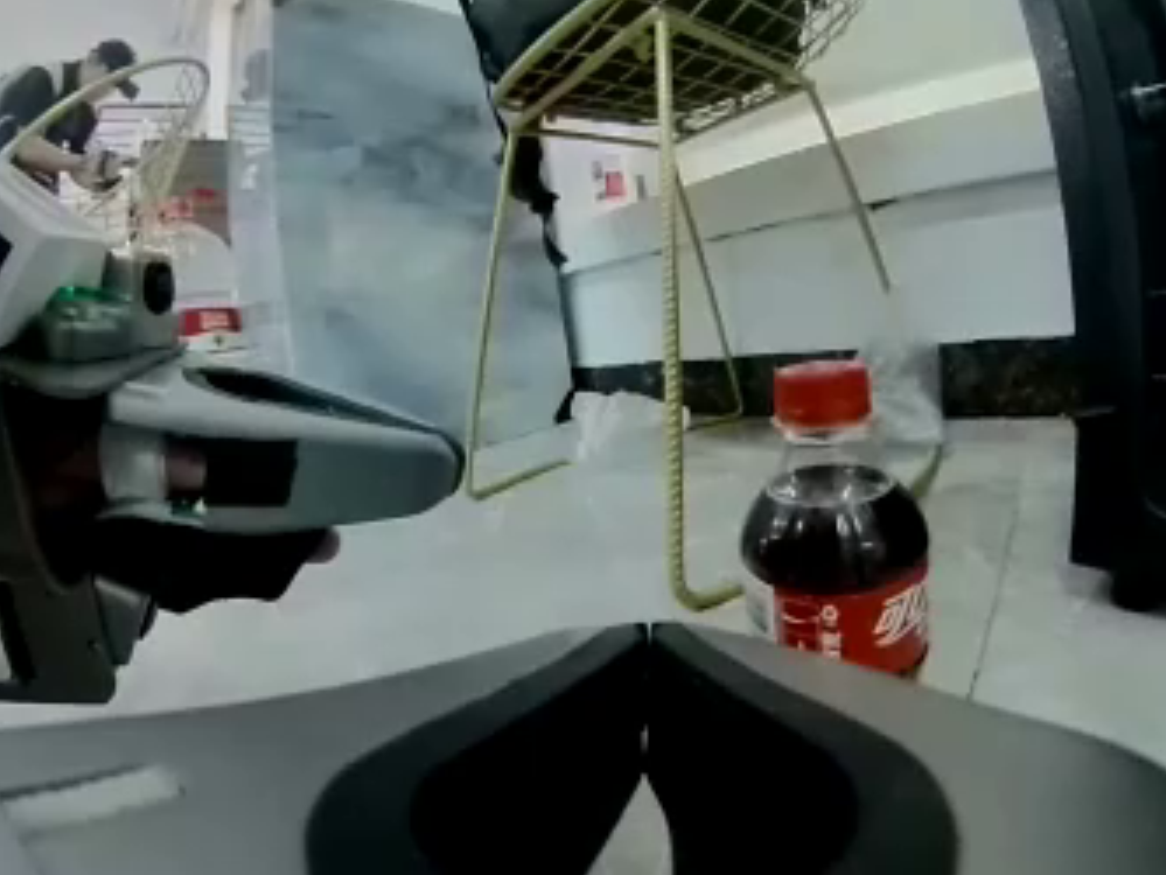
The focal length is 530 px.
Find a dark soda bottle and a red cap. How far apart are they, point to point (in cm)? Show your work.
Dark soda bottle: pixel (838, 537), depth ≈ 13.8 cm
Red cap: pixel (821, 393), depth ≈ 14.6 cm
Difference in the image plane ≈ 4.0 cm
Depth difference = 14.6 − 13.8 = 0.8 cm
Total distance = √(difference in the image plane² + depth difference²) = √(4.0² + 0.8²) = 4.1 cm
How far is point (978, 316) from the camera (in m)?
0.574
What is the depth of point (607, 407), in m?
0.623
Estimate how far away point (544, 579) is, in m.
0.378
